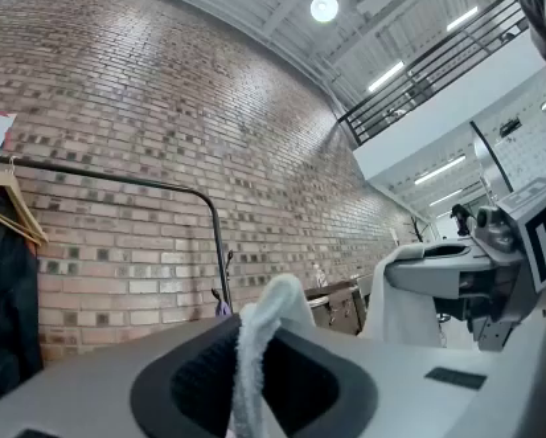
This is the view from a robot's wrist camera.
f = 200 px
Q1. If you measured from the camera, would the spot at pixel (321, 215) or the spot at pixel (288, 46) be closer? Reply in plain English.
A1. The spot at pixel (321, 215) is nearer.

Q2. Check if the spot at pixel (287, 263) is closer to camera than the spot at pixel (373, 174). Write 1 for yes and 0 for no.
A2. 1

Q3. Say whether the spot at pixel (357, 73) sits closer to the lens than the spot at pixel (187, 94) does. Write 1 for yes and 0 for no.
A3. 0

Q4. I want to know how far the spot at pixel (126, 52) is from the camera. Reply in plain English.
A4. Roughly 0.96 m from the viewpoint.

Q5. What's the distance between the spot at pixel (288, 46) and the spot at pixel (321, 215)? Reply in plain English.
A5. Around 4.32 m.

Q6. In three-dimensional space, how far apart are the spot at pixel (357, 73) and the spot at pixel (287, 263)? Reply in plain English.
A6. I'd say 5.76 m.

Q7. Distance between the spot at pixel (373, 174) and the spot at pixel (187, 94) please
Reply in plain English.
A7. ~3.10 m

